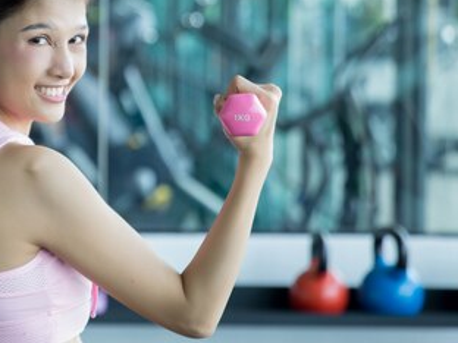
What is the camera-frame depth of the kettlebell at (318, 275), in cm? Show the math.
Opposite edges: (319, 233), (319, 313)
Physical size parallel to the image plane ≈ 20.2 cm
Size in the image = 313 − 233 = 80 px
Focal length ≈ 1420 px
Depth = focal length × physical size ÷ size in the image = 1420 × 20.2 ÷ 80 = 358.6 cm
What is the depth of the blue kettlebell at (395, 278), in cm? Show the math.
Opposite edges: (391, 226), (391, 315)
Physical size parallel to the image plane ≈ 22.0 cm
Size in the image = 315 − 226 = 89 px
Depth = focal length × physical size ÷ size in the image = 1420 × 22.0 ÷ 89 = 351.0 cm
